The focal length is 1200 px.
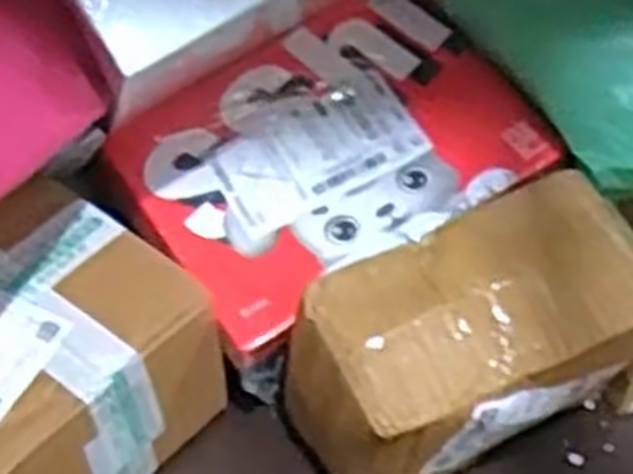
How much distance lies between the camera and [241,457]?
758mm

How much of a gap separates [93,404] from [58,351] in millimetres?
37

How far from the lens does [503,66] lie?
0.768 metres

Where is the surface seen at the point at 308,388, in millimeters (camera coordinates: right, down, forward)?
(-5, 87, 682)

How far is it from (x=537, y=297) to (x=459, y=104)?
0.157 metres

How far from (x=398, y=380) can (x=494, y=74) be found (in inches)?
9.49

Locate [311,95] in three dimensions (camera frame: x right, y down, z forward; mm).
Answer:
(-3, -93, 790)

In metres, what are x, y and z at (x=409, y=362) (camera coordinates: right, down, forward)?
(0.049, 0.067, 0.635)

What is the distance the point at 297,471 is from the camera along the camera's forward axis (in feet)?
2.466

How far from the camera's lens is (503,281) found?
0.670 meters

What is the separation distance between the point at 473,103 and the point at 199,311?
0.222 m

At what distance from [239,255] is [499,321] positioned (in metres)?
0.169

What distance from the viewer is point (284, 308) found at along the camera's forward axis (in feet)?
2.338

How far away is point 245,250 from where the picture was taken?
734 millimetres

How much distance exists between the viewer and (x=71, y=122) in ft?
2.089

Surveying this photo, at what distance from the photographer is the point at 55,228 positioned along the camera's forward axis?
724 millimetres

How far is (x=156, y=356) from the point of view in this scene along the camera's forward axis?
26.61 inches

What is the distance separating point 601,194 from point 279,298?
0.662 ft
